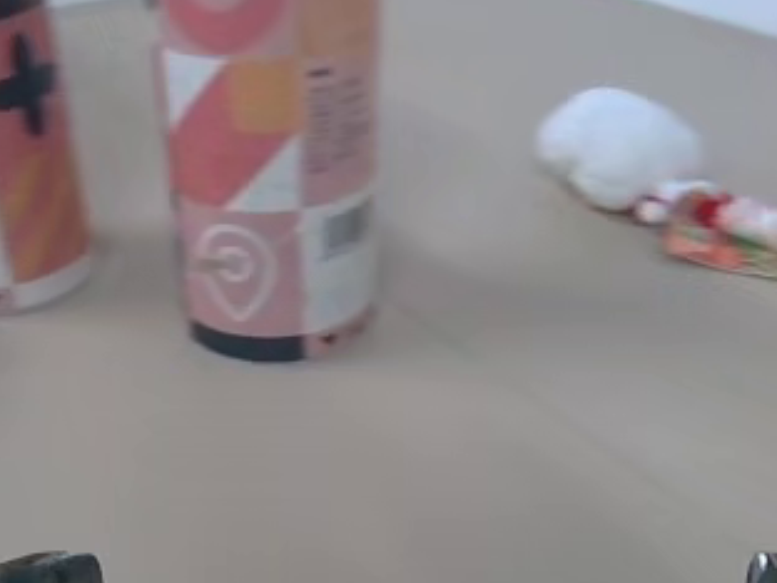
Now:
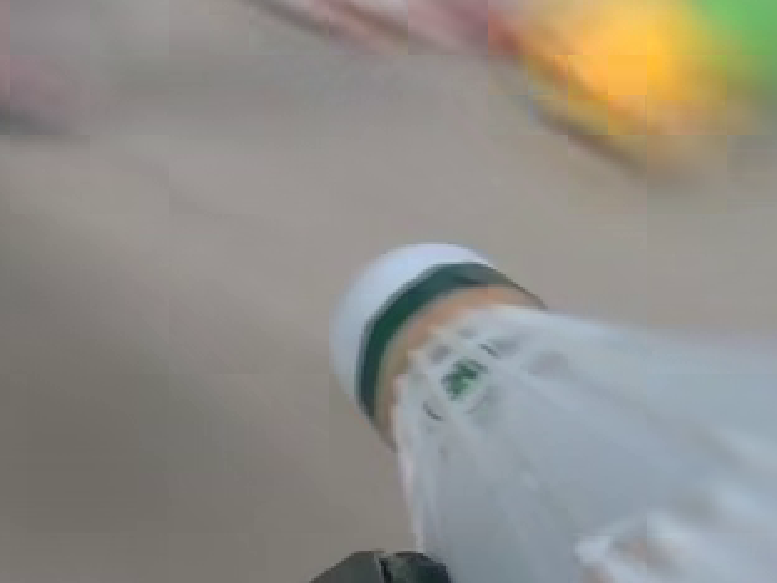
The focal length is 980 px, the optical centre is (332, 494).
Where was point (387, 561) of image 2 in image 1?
on the gripper
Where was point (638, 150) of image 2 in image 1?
out of view
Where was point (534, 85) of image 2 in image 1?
out of view
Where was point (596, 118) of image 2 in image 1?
out of view
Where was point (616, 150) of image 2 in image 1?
out of view
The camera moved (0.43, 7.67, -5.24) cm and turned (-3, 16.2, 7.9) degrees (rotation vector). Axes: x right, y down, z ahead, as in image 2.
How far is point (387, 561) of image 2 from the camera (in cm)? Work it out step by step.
Match in image 1: it moves with the camera, so can't triangulate
Estimated depth ≈ 8.0 cm
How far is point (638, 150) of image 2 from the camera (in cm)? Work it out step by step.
Match in image 1: out of view, so can't triangulate
Estimated depth ≈ 35.2 cm
